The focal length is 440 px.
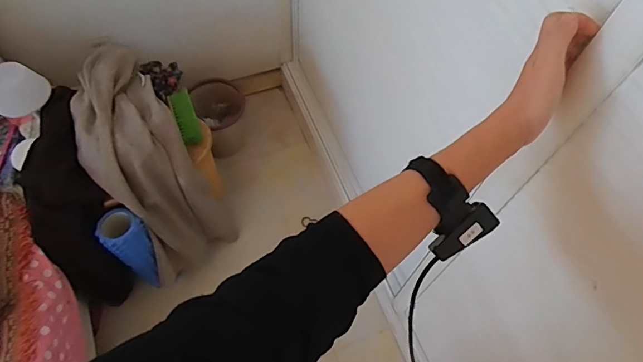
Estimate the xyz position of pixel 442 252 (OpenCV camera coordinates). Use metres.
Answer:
(0.120, 0.071, 0.439)

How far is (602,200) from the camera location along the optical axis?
505 millimetres

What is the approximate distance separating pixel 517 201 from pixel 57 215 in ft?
3.315

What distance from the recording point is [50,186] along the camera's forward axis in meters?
1.015

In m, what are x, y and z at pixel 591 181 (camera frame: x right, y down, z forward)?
(0.310, 0.001, 0.507)

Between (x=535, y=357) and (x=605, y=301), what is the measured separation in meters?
0.264

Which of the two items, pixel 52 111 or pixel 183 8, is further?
pixel 183 8

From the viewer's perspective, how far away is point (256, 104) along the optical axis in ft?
6.289

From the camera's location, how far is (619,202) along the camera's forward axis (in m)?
0.484

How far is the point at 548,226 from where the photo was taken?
1.954 ft

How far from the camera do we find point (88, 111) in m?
1.065

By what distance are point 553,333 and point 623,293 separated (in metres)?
0.201

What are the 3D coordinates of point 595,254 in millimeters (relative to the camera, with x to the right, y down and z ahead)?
(333, 89, 537)

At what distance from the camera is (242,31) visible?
1.711m

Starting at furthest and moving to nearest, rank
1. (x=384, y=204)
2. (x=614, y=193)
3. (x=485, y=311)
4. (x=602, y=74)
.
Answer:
(x=485, y=311), (x=614, y=193), (x=602, y=74), (x=384, y=204)

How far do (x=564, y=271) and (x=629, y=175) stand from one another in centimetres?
18.8

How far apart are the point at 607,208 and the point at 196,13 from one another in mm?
1508

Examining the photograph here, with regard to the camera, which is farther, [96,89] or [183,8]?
[183,8]

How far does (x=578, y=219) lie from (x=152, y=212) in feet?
3.246

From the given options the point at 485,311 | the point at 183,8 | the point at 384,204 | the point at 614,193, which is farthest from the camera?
the point at 183,8

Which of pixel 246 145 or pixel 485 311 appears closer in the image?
pixel 485 311

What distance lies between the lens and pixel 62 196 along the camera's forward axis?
1.036 meters

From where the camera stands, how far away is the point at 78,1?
1.334 metres
